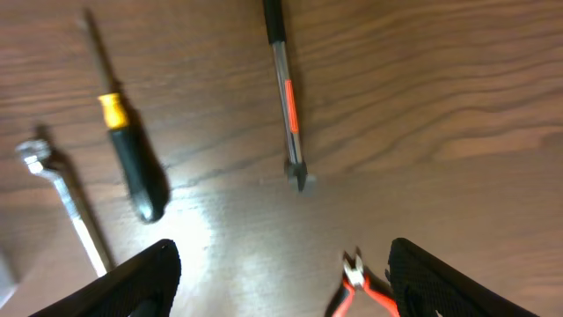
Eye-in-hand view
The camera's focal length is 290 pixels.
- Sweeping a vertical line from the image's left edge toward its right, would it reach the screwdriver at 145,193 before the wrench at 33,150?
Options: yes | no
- no
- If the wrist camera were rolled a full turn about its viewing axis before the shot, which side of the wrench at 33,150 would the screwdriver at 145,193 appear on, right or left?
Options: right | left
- right
